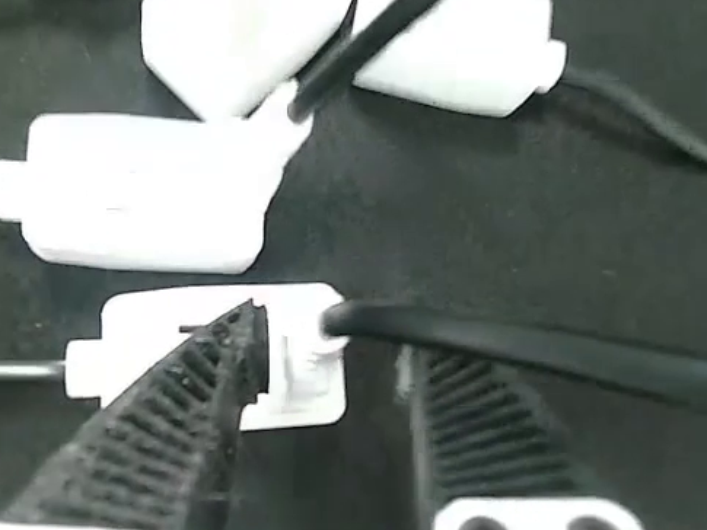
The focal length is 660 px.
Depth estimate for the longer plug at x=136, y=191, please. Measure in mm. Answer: roughly 134 mm
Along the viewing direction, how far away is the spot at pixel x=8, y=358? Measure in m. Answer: roughly 0.142 m
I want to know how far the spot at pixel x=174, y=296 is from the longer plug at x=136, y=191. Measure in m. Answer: roughly 0.026 m
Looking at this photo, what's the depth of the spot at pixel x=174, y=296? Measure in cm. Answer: roughly 14.7 cm
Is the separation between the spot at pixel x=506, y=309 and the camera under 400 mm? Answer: yes
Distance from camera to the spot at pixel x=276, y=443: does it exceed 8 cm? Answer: yes
